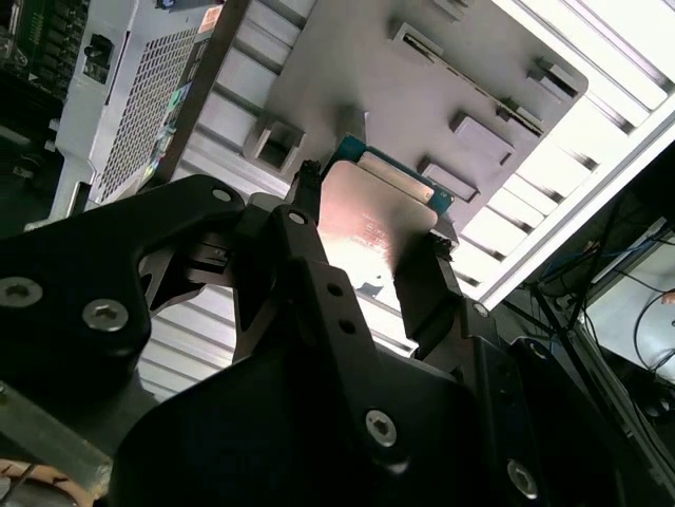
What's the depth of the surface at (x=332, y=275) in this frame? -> 90 millimetres
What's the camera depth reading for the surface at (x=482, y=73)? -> 330 millimetres
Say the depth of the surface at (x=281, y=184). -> 395 millimetres
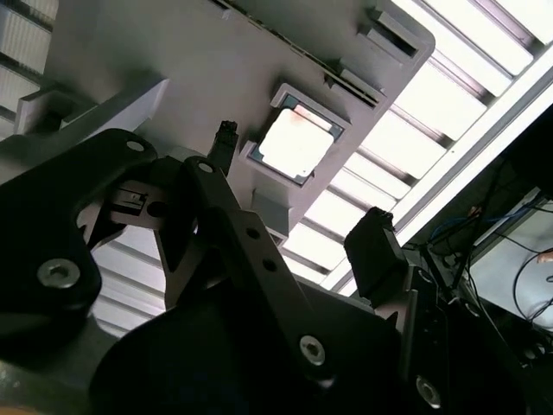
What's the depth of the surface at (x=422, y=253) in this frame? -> 1246 millimetres
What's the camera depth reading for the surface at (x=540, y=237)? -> 1169 millimetres
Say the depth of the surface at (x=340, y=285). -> 349 millimetres
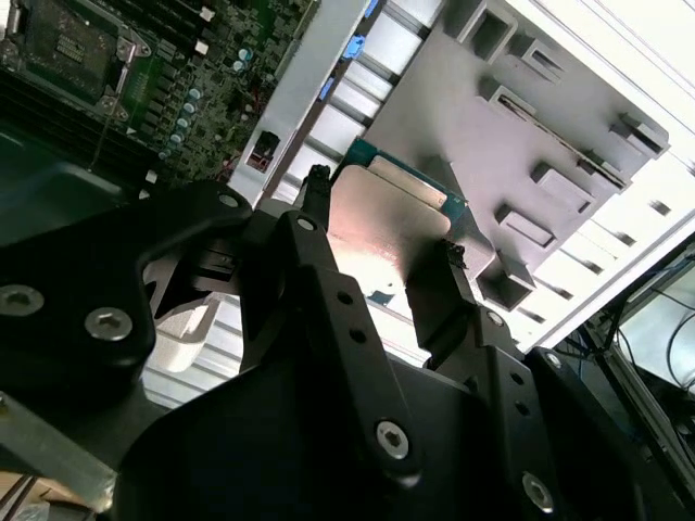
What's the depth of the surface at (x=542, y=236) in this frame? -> 397 millimetres
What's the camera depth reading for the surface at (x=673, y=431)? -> 1138 millimetres
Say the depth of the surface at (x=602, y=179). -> 350 millimetres
